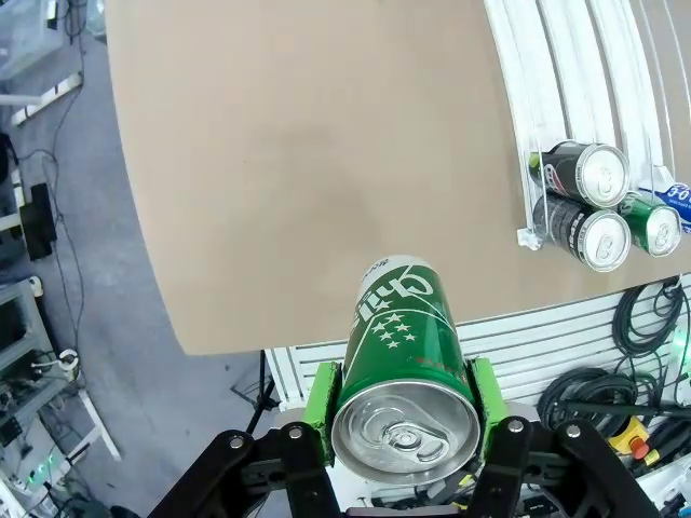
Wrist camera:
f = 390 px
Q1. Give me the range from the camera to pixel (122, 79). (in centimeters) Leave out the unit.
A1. 43

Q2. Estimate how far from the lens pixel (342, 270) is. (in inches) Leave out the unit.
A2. 19

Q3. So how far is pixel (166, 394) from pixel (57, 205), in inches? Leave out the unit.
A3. 41

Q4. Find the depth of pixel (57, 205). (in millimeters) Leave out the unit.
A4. 1446

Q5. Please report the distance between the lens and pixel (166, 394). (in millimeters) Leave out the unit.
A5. 1675

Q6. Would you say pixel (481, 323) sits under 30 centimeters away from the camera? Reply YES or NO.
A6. NO

